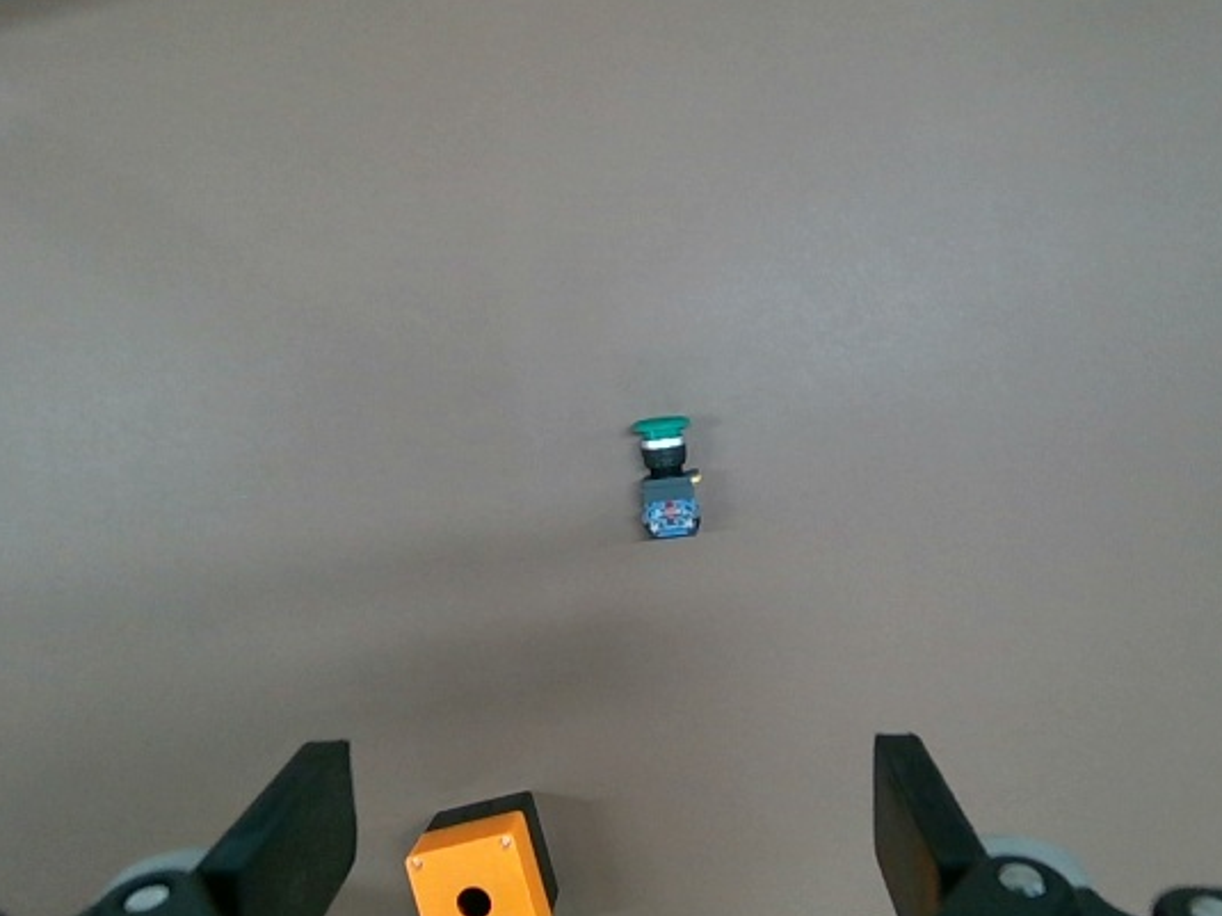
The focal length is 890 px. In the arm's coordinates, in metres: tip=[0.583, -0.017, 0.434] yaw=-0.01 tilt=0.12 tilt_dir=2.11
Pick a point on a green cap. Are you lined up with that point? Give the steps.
Green cap: pixel (654, 428)
Where the gripper would land: (690, 515)
Gap right in the picture ≈ -0.024 m
Gap up in the picture ≈ 0.057 m
Picture right, in the arm's axes = (cos(yaw), sin(yaw)) = (cos(-0.01), sin(-0.01)) = (1.000, -0.010)
Picture up, in the arm's axes = (-sin(yaw), cos(yaw)) = (0.010, 1.000)
Move = gap right × picture right + gap up × picture up = -0.024 × (1.000, -0.010) + 0.057 × (0.010, 1.000) = (-0.023, 0.057) m
Goal = tip + move = (0.583, -0.017) + (-0.023, 0.057) = (0.560, 0.040) m
Length of the move = √((-0.023)² + 0.057²) = 0.061 m
Lined up (within 0.02 m)? 0.061 ≥ 0.02, so no
